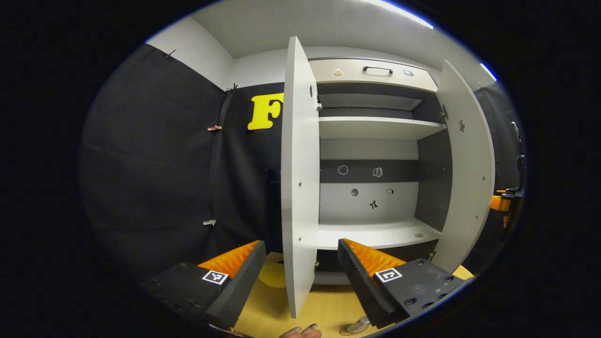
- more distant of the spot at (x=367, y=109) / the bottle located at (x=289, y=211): not visible
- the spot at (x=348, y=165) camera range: 0.680 m
